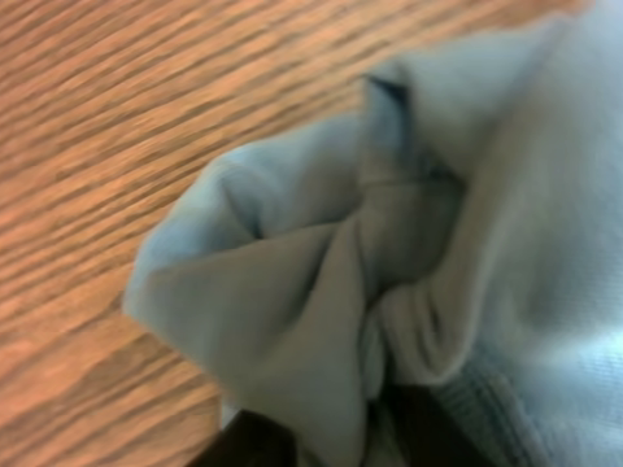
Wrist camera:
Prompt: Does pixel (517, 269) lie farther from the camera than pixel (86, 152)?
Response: no

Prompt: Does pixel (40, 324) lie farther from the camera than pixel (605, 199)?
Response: yes

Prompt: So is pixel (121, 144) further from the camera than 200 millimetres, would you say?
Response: no

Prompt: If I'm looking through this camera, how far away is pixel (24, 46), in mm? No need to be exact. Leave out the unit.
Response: 111

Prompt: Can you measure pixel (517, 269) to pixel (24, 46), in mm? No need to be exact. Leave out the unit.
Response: 133

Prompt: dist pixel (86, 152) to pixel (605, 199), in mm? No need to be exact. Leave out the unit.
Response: 125

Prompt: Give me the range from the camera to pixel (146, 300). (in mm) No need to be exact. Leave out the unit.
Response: 108

